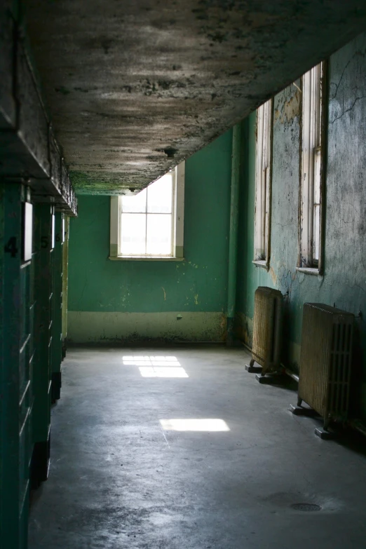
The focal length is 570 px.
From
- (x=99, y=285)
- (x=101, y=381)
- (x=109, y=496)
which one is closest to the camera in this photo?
(x=109, y=496)

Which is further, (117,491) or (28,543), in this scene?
(117,491)

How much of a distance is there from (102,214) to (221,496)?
580 centimetres

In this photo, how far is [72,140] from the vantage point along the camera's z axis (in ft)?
10.2

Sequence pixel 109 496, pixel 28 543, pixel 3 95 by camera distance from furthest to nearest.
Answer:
1. pixel 109 496
2. pixel 28 543
3. pixel 3 95

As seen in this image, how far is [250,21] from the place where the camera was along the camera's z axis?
4.49ft

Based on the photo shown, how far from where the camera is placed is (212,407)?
211 inches

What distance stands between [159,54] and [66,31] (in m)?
0.30

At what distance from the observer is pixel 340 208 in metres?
4.97

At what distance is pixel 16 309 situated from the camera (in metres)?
2.24

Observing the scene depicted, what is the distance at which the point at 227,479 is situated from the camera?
3650 mm

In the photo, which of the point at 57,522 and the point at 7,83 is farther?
the point at 57,522

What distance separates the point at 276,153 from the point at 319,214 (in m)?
1.61

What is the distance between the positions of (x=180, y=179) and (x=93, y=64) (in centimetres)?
696

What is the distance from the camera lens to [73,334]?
28.1ft

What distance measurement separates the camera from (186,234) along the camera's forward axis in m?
8.74

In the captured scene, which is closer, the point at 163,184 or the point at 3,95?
the point at 3,95

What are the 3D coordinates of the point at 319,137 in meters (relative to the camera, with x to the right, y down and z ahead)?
(1.37, -1.38, 5.77)

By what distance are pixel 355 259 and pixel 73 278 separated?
194 inches

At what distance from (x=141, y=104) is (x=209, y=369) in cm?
517

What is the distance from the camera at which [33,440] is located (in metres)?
3.54

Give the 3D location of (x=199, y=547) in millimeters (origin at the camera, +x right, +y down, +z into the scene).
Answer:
(80, 1322, 2768)

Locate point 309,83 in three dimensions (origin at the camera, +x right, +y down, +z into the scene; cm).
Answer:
(130, -196, 588)
